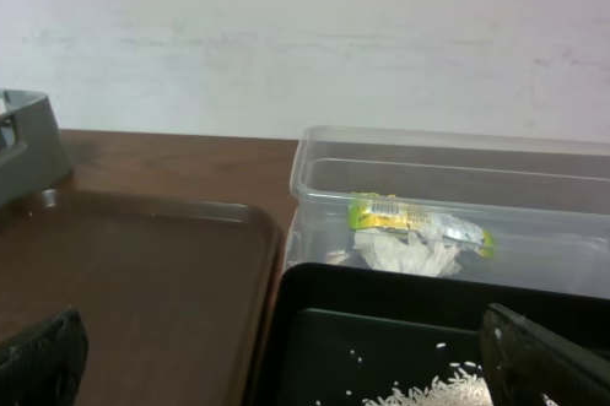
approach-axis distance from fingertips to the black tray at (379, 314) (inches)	6.9
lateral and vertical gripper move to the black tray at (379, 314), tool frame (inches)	right by 3.2 and down by 5.7
